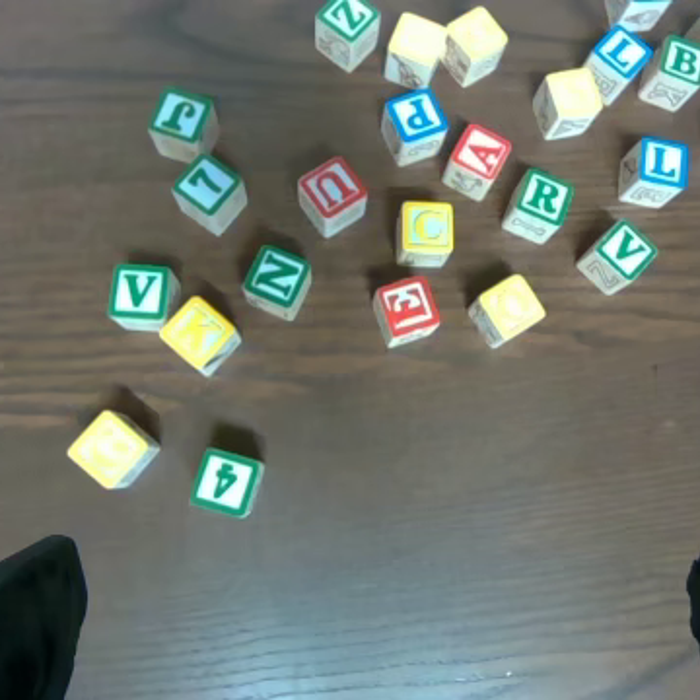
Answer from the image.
Prompt: In normalised coordinates running from -1 at the left edge to +1 at the right edge, is the yellow cube at pixel (203, 337)'s horizontal coordinate negative or positive?
Response: Negative.

Prompt: For someone standing across from the camera and looking straight back at it, is the yellow cube at pixel (203, 337) to the right or left of the pale yellow-faced cube at pixel (419, 39)?
Response: Right.

